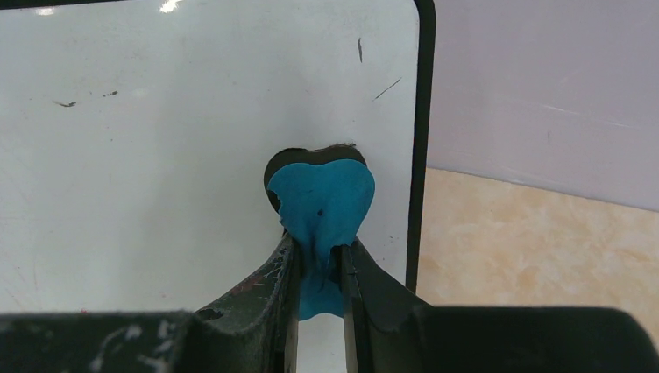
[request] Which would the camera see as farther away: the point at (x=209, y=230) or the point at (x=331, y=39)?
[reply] point at (x=209, y=230)
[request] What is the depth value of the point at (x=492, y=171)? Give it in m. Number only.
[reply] 0.307
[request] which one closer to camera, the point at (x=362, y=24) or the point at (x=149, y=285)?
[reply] point at (x=362, y=24)
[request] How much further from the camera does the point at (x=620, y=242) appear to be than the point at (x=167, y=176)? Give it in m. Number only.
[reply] 0.169
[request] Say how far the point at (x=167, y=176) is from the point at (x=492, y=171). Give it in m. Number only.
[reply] 0.258
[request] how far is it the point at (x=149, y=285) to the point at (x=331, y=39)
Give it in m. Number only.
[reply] 0.115
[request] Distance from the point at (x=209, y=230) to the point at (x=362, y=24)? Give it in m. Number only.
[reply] 0.091
